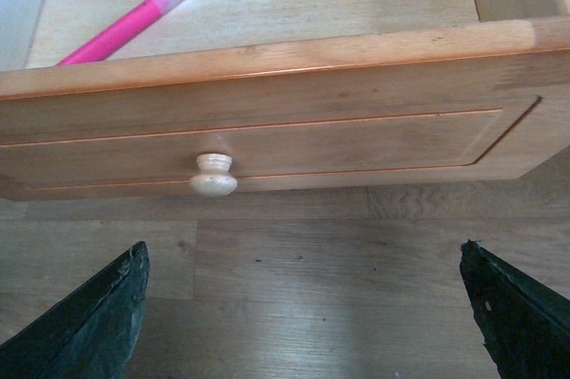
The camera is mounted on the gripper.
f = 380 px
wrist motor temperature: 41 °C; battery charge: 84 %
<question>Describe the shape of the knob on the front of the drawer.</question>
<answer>Round, with a narrower neck</answer>
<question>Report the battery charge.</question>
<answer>84 %</answer>
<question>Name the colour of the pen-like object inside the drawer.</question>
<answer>Bright pink</answer>
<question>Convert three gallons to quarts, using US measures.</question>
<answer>Three US gallons is equal to 12 US quarts.</answer>
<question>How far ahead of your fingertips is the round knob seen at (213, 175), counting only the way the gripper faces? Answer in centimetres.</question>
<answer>8.7 cm</answer>
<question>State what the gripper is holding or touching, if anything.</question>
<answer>Nothing</answer>
